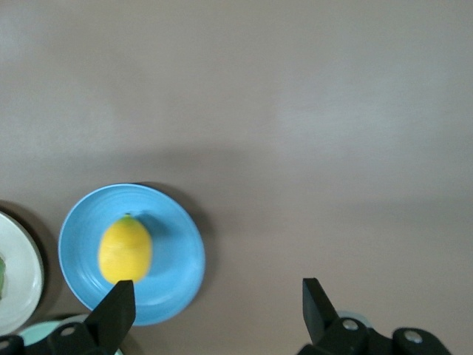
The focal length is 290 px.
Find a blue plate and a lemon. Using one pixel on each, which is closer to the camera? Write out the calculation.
Blue plate: at (170, 286), depth ≈ 38.7 cm
Lemon: at (126, 249), depth ≈ 32.6 cm
Comparison: 32.6 < 38.7
Closer to the camera: lemon
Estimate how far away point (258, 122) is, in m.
0.363
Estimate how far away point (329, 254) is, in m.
0.381
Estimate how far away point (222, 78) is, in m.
0.358
